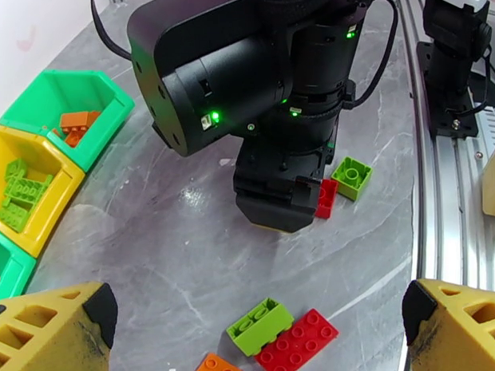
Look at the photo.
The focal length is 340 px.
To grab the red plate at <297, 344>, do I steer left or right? right
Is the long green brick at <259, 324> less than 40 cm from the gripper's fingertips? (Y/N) Y.
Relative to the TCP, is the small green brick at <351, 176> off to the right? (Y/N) Y.
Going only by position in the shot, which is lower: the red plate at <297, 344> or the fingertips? The red plate at <297, 344>.
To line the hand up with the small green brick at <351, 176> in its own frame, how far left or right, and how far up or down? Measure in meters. 0.091 to the right, 0.100 down
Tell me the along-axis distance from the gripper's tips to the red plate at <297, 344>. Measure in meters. 0.066
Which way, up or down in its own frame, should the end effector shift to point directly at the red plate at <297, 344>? down
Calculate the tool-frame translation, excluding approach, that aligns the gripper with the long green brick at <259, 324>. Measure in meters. 0.003 to the left, 0.142 down
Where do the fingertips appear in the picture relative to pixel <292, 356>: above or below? Above.
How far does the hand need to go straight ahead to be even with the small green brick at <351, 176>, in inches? 8.5
